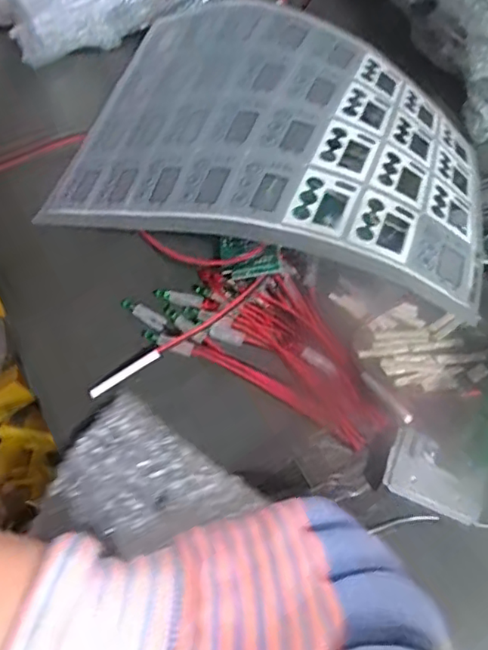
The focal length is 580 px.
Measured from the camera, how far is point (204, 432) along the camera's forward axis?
0.30 metres

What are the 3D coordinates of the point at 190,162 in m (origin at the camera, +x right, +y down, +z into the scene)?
(-0.029, -0.089, 0.315)

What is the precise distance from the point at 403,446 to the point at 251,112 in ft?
0.63

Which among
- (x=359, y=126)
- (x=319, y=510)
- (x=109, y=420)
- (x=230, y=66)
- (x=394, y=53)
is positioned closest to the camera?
(x=319, y=510)

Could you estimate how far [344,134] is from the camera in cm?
30.9

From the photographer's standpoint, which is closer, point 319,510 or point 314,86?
point 319,510

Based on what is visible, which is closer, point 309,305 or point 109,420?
point 109,420

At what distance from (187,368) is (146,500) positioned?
75 mm

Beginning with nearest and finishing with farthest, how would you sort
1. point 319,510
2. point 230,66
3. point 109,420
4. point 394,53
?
point 319,510 → point 109,420 → point 230,66 → point 394,53

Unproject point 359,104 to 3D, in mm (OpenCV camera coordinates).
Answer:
(66, -126, 326)

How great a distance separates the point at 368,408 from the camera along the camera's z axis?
11.69 inches

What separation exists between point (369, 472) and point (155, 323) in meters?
0.14

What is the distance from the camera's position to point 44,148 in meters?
0.39

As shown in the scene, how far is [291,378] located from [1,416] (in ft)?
2.46

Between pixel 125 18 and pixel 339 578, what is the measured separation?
40.2cm

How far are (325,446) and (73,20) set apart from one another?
0.35 m

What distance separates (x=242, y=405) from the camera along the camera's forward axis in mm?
301

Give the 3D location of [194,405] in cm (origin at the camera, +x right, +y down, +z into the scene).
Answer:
(-2.5, 4.1, 30.0)

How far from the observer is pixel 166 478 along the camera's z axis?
0.26 meters

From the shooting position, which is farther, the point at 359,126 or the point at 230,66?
the point at 230,66

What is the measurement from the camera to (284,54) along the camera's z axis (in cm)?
34.2

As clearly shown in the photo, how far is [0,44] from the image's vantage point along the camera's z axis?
1.442 ft

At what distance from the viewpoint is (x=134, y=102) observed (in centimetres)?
37.1
